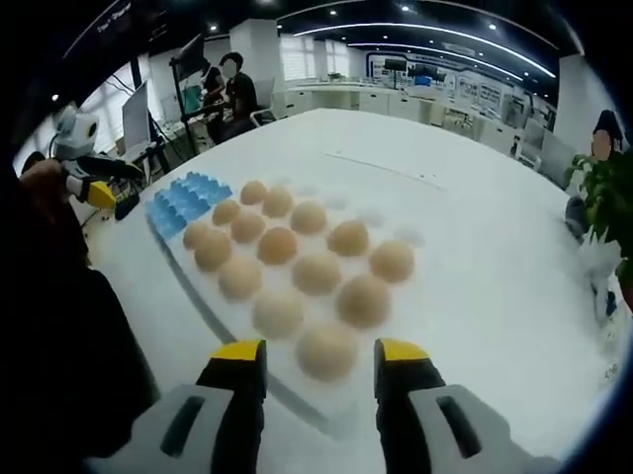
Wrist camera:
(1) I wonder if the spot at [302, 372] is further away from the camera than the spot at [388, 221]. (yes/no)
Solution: No.
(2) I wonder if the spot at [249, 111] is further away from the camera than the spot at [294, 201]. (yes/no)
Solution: Yes.
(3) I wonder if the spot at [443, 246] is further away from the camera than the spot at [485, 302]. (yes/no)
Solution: Yes.
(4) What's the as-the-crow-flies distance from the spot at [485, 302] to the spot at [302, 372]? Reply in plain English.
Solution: 214 millimeters
